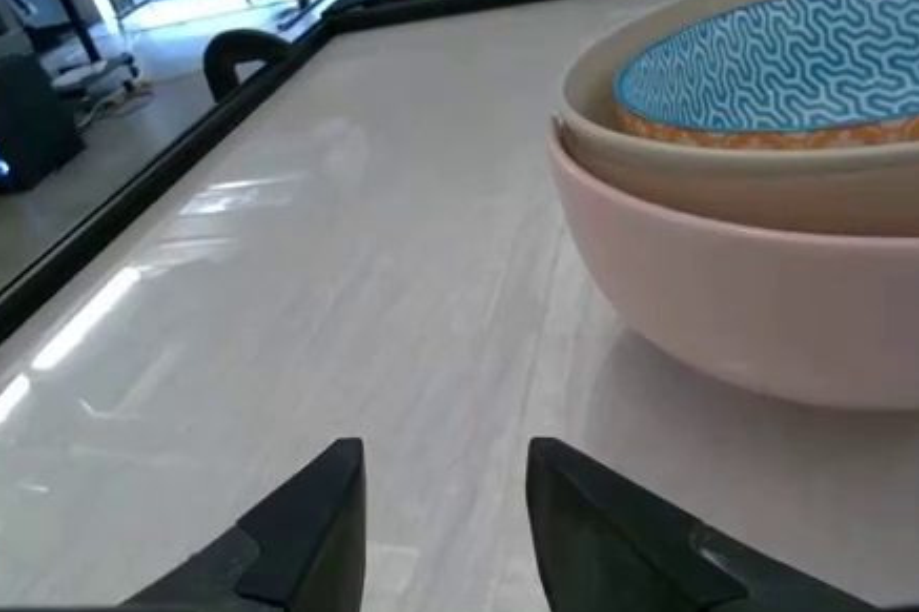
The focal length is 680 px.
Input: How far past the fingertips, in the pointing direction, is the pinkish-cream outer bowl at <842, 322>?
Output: Still 4.2 centimetres.
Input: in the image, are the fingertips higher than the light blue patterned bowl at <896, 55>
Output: No.
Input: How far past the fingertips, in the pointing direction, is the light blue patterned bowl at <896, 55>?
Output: Still 14.8 centimetres.
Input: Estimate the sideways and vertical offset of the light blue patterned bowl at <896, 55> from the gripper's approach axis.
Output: To center the light blue patterned bowl at <896, 55> on the tool axis, the gripper moves 16.0 centimetres to the right and 7.2 centimetres up.
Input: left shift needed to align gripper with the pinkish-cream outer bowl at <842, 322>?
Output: No
